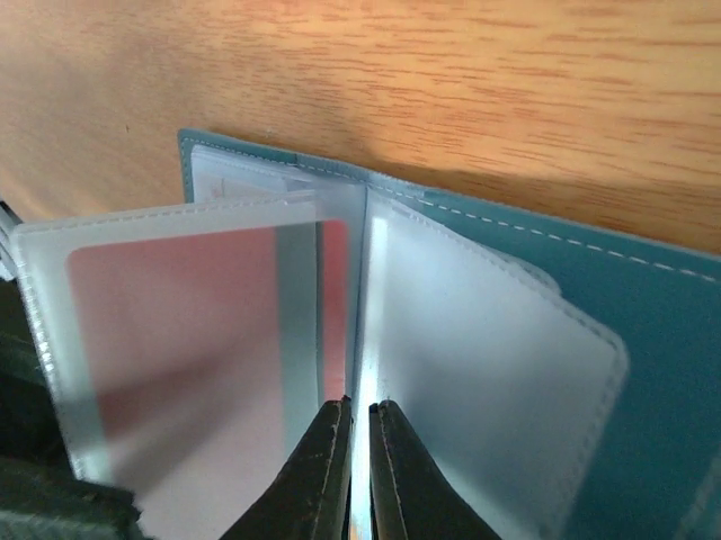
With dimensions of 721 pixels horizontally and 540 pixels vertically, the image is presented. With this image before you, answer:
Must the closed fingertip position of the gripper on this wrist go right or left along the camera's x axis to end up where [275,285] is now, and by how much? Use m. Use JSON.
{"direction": "left", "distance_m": 0.018}

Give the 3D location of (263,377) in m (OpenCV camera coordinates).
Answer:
(-0.022, 0.026, 0.102)

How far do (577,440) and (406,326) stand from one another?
1.56 inches

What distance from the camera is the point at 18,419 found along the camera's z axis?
4.51 inches

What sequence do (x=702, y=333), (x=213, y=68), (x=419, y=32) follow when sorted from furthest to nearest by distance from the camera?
(x=213, y=68) > (x=419, y=32) > (x=702, y=333)

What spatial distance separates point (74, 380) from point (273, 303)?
3.9 cm

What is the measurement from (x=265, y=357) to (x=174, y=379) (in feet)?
0.066

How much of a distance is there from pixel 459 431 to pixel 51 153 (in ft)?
1.011

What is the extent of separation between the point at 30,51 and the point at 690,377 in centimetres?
34.3

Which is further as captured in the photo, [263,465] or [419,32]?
[263,465]

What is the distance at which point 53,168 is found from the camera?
289mm

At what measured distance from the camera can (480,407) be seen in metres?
0.089

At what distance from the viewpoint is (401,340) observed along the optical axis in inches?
4.02

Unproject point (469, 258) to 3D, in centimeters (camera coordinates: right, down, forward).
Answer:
(2.1, -0.2, 8.3)

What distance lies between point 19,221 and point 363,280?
17.76 inches

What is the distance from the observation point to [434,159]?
8.8 cm

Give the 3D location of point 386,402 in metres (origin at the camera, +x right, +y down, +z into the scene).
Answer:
(0.006, 0.027, 0.090)

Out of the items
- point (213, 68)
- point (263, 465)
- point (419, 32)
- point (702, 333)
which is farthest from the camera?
point (213, 68)

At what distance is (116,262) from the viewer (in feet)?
0.248

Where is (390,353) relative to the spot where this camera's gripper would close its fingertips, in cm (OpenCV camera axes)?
(0.7, -1.3, 1.1)

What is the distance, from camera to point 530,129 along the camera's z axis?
0.074 meters

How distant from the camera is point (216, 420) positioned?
0.098 metres

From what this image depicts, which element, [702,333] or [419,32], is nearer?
[702,333]

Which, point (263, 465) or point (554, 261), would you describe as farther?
point (263, 465)

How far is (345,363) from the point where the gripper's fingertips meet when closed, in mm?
22

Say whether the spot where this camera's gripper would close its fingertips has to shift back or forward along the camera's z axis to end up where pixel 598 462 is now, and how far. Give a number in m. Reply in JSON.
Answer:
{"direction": "back", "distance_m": 0.020}

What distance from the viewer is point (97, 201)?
0.794 feet
